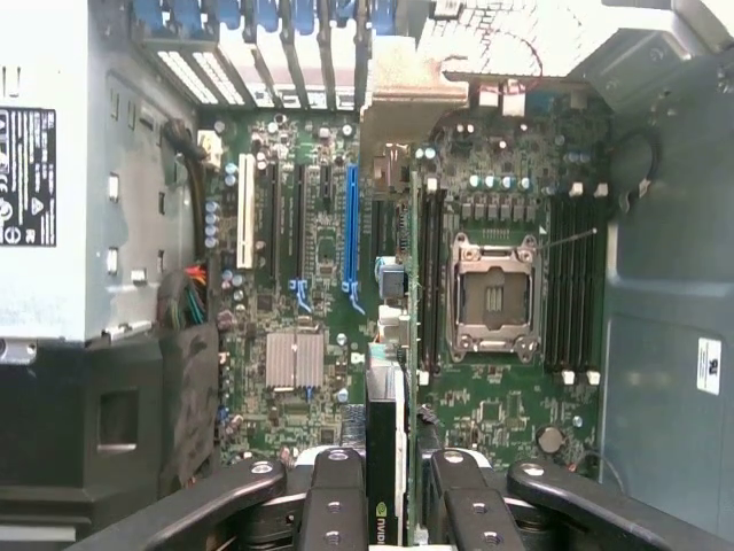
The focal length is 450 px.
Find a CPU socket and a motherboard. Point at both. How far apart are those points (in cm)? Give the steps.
CPU socket: at (496, 281), depth ~ 36.0 cm
Motherboard: at (477, 255), depth ~ 35.9 cm
Gap across the image ~ 2.6 cm
Depth gap = 36.0 - 35.9 = 0.1 cm
Total distance = sqrt(gap across the image**2 + depth gap**2) = sqrt(2.6**2 + 0.1**2) = 2.6 cm
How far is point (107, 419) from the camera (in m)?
0.223
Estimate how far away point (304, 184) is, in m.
0.350
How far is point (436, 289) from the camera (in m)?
0.358
